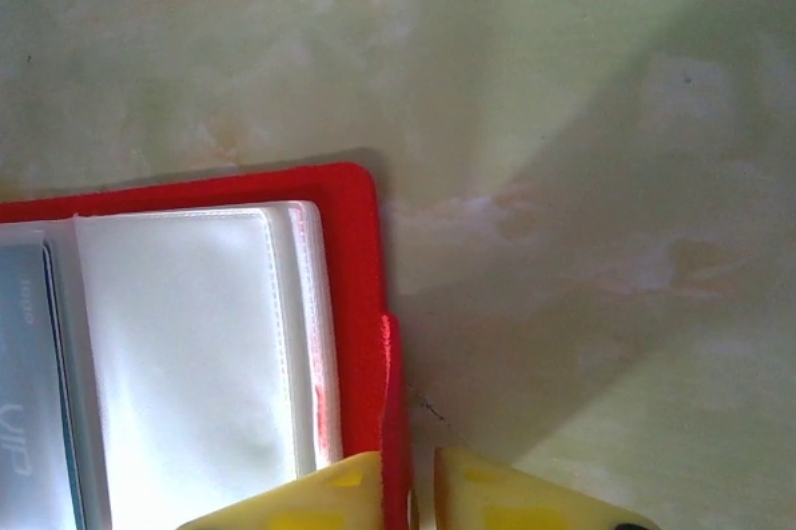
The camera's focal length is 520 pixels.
(1) Would a gripper entering from the right border of the photo reach the blue-grey card at (27, 491) sooner than one entering from the left border?
A) yes
B) no
Solution: B
(2) Which side of the blue-grey card at (27, 491) would you tap to send it toward the middle of the picture, left or right?
A) right
B) left
Solution: B
